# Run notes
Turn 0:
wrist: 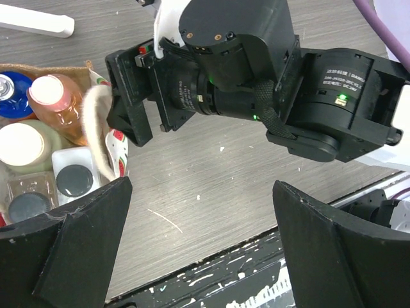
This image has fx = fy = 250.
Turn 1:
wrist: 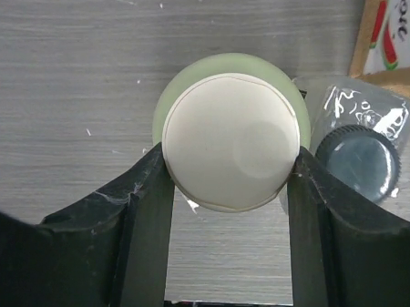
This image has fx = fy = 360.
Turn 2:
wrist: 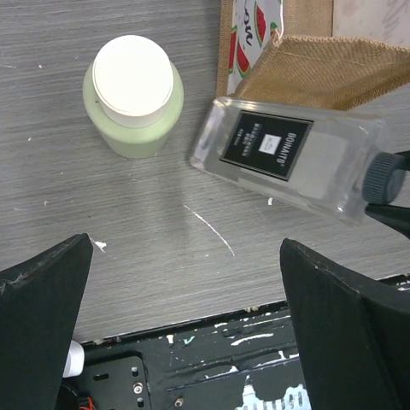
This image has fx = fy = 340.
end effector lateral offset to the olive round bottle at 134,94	Left 3 centimetres
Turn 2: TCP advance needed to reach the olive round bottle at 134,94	9 centimetres
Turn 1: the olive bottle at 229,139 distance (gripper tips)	3 centimetres
